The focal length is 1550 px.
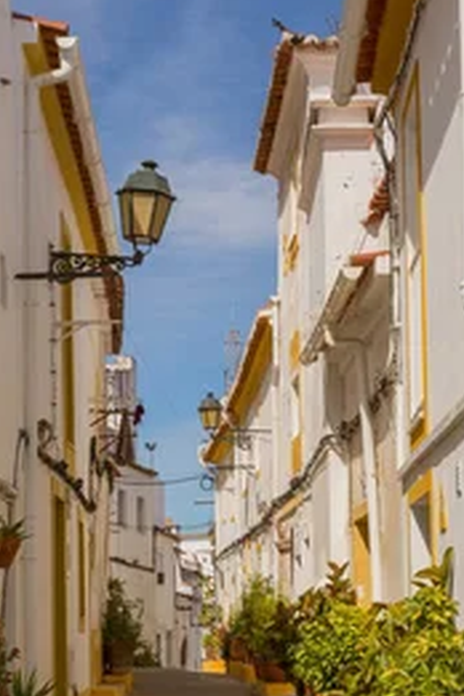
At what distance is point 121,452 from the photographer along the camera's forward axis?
89.0ft

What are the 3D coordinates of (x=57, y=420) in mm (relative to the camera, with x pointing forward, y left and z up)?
(16714, 1874, -777)

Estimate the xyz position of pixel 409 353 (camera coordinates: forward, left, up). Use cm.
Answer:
(1075, -123, -4)

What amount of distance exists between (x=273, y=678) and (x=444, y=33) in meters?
13.9

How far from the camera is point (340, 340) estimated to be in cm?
1481

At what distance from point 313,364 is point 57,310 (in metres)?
3.70

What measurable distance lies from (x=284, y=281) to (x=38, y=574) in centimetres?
925

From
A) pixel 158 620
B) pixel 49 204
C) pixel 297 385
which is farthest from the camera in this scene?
pixel 158 620

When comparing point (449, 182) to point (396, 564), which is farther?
point (396, 564)

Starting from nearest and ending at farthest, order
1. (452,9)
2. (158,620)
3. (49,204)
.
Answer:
(452,9) → (49,204) → (158,620)

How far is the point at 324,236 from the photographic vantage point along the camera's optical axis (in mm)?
17154

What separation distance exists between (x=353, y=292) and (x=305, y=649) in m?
3.01

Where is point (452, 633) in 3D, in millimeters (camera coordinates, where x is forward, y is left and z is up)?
(8137, -1170, -1516)

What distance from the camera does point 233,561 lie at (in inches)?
1436

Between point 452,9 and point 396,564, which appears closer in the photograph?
point 452,9

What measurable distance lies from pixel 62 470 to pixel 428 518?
6762mm

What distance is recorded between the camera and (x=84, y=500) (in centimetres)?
1930

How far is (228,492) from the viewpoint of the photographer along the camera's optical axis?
3943 cm

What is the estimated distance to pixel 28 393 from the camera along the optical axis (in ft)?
46.1

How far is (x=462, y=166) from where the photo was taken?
8.09 metres

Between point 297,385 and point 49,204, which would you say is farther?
point 297,385

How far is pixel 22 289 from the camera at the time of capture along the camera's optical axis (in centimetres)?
1386

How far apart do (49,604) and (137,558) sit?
2306 centimetres
